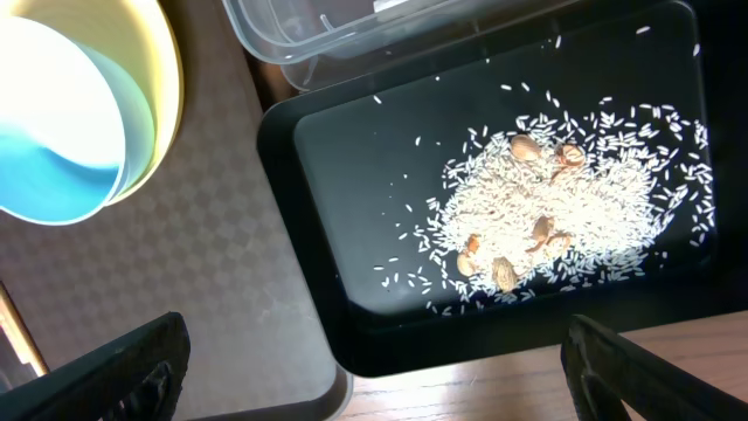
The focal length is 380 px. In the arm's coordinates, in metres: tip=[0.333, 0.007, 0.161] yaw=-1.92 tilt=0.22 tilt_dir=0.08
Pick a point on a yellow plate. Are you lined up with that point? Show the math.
Yellow plate: pixel (120, 27)
Going straight down, the gripper lands at: (395, 204)
Gap right in the picture ≈ -0.181 m
Gap up in the picture ≈ 0.115 m
Picture right, in the arm's axes = (cos(yaw), sin(yaw)) = (cos(-1.92), sin(-1.92)) = (-0.342, -0.940)
Picture up, in the arm's axes = (-sin(yaw), cos(yaw)) = (0.940, -0.342)
Move = gap right × picture right + gap up × picture up = -0.181 × (-0.342, -0.940) + 0.115 × (0.940, -0.342) = (0.170, 0.131) m
Goal = tip + move = (0.333, 0.007) + (0.170, 0.131) = (0.503, 0.138) m
Length of the move = √(0.170² + 0.131²) = 0.215 m
Lined up (within 0.02 m)? 0.215 ≥ 0.02, so no
